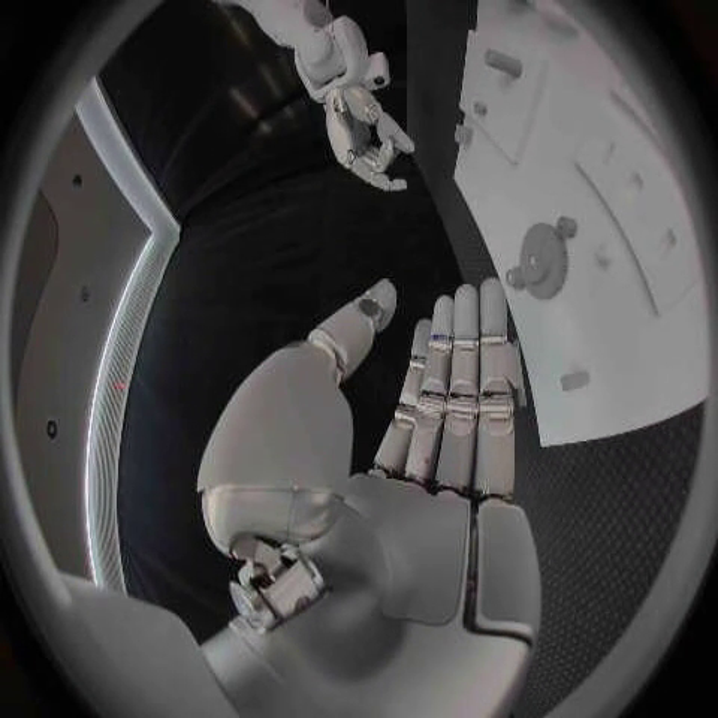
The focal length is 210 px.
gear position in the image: (539, 262)
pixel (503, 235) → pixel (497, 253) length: 29 mm
